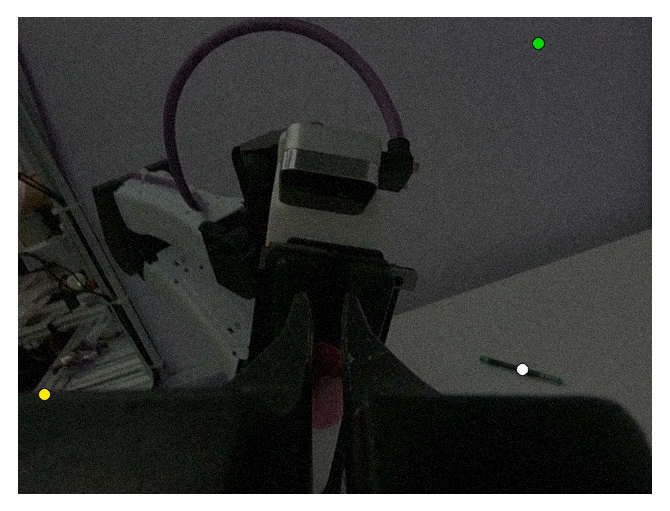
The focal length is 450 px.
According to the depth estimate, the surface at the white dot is 61cm from the camera.
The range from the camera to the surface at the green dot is 72cm.
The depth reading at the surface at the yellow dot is 4cm.
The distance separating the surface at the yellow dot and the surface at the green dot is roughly 86cm.
